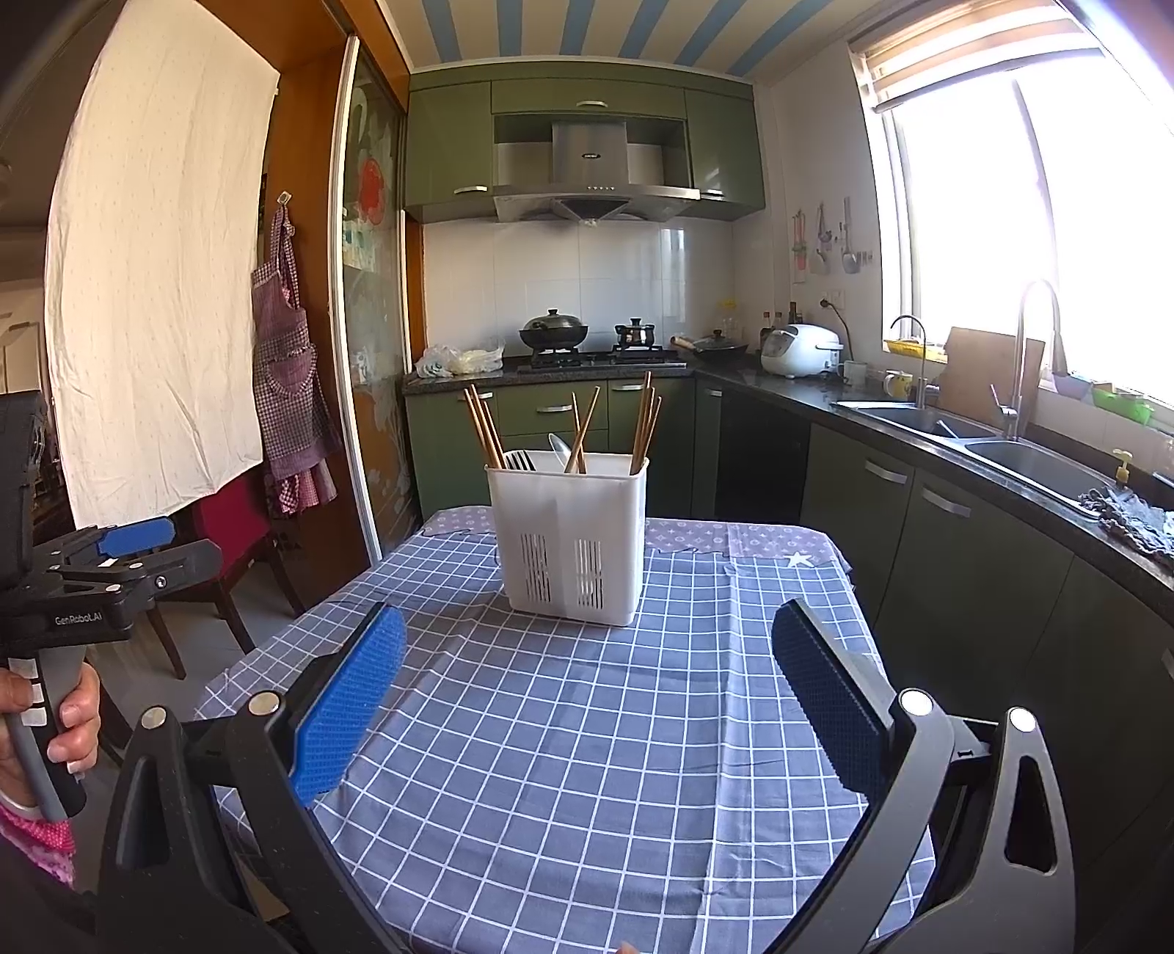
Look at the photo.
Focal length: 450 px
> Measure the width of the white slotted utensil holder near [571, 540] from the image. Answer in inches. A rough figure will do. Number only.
6
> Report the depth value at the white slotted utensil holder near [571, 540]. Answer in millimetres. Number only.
407
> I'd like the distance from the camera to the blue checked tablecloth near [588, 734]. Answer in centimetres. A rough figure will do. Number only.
30
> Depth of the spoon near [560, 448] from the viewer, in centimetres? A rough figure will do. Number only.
42
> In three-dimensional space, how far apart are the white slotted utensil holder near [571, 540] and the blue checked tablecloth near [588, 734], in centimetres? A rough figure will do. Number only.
17
